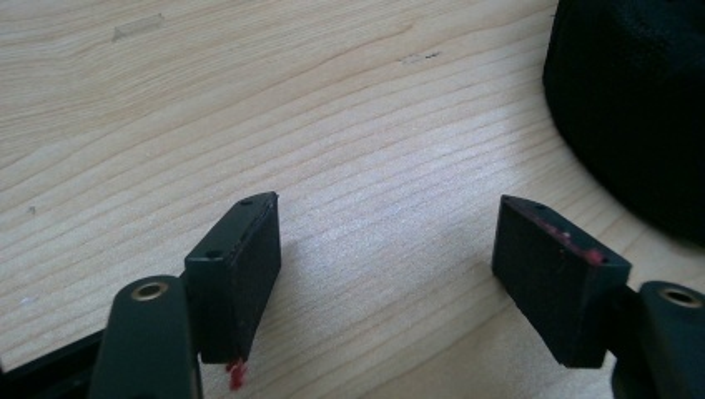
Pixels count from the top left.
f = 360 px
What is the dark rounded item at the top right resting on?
It is resting on a light wood-grain surface.

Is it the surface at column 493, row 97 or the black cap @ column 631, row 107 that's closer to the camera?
black cap @ column 631, row 107

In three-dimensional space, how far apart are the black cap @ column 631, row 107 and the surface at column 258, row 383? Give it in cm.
13.3

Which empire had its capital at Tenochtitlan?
The Aztec Empire

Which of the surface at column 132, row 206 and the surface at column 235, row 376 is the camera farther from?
surface at column 132, row 206

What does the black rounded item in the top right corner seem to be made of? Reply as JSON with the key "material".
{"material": "fabric"}

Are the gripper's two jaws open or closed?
The gripper's jaws are open, with a gap between them.

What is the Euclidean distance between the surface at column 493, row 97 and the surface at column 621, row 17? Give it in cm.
4.5

